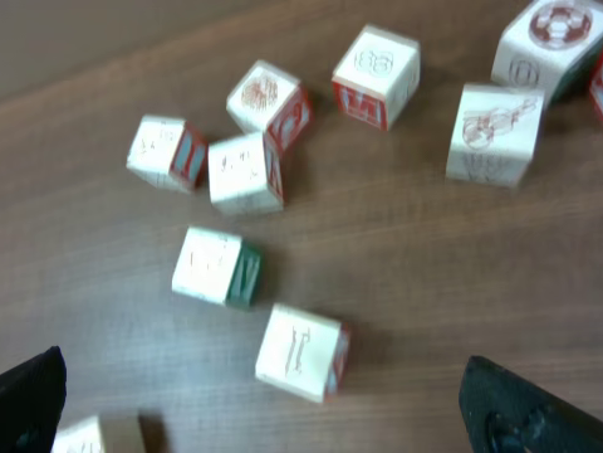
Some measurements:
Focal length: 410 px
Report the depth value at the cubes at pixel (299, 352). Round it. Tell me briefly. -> About 17 centimetres.
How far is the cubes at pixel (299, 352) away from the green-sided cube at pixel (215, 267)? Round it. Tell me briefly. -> ~5 centimetres
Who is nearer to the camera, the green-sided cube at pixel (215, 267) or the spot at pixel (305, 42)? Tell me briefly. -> Going with the green-sided cube at pixel (215, 267).
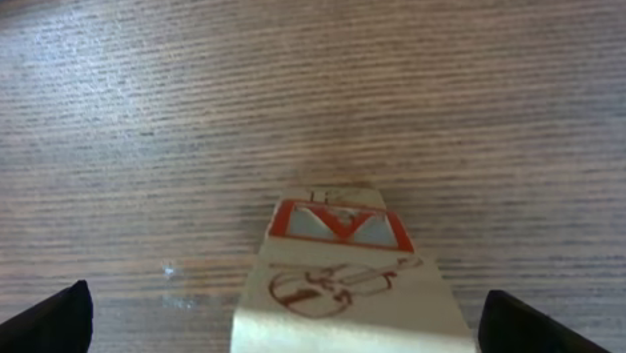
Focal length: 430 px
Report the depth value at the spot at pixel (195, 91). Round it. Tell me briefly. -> About 14 centimetres.
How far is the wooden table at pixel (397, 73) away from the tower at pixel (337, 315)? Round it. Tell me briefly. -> ~9 centimetres
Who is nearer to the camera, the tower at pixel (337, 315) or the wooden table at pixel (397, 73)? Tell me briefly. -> Going with the tower.
